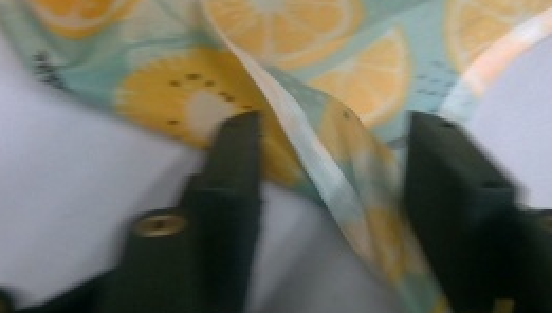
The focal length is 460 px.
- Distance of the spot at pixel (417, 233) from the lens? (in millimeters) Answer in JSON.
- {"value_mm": 89}
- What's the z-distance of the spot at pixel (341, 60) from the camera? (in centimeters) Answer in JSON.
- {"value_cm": 11.0}
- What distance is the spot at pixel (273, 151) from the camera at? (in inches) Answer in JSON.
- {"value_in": 3.9}
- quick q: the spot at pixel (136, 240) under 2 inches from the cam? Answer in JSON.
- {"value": false}
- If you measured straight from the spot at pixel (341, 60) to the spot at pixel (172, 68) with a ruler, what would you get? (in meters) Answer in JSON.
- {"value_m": 0.040}
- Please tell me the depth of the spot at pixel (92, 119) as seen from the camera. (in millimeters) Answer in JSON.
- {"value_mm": 119}
